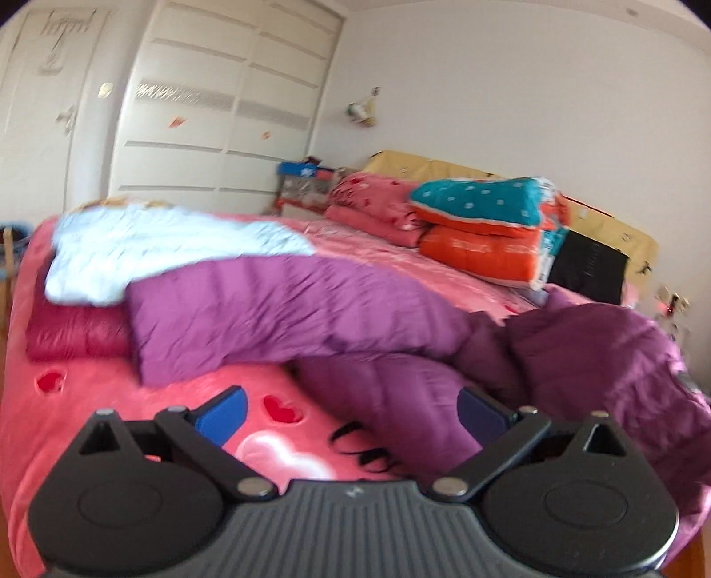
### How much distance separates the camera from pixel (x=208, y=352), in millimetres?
354

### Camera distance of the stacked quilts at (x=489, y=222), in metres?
1.169

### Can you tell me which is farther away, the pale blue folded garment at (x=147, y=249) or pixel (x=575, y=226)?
pixel (x=575, y=226)

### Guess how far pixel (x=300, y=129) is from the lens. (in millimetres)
2336

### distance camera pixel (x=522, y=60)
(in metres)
1.358

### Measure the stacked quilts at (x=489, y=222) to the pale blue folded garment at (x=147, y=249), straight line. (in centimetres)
116.4

